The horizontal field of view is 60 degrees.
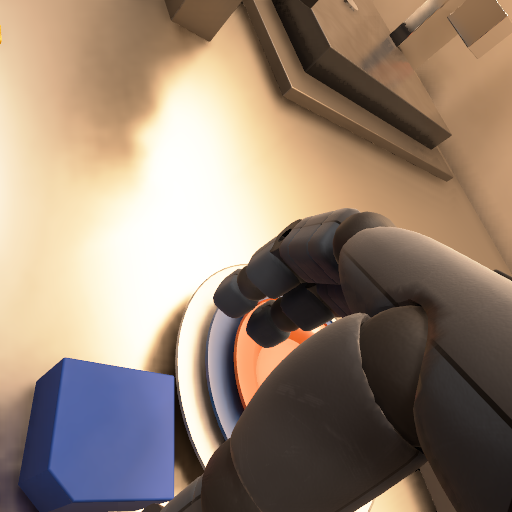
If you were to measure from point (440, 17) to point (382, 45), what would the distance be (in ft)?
0.523

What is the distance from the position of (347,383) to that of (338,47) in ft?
1.854

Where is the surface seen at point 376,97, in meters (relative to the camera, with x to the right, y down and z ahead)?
(0.174, -0.229, 0.641)

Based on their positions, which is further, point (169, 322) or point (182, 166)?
point (182, 166)

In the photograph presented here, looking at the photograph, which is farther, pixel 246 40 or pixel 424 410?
pixel 246 40

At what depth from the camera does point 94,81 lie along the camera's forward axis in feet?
1.017

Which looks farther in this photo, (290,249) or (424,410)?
(290,249)

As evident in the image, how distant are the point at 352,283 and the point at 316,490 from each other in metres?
0.041

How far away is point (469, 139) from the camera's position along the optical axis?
3.101 ft

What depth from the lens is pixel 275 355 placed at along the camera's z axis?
27.5 cm

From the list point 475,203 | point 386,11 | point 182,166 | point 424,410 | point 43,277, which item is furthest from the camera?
point 386,11

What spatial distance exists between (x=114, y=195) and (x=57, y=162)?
0.118 ft

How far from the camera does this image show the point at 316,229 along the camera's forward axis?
0.436 feet

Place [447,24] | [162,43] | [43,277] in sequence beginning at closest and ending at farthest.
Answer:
[43,277] < [162,43] < [447,24]

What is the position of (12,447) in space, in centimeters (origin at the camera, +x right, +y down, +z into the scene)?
(-9.4, 7.4, 17.1)

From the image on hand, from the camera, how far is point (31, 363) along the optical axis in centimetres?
19.1

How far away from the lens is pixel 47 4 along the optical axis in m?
0.317

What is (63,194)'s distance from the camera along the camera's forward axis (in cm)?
24.5

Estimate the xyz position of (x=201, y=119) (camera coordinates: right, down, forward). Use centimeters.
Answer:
(-4.7, -11.7, 38.0)

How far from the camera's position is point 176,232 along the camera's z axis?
291 mm

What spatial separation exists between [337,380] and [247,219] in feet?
0.943

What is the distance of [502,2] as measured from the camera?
92.2cm

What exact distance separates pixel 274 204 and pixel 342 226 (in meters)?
0.274
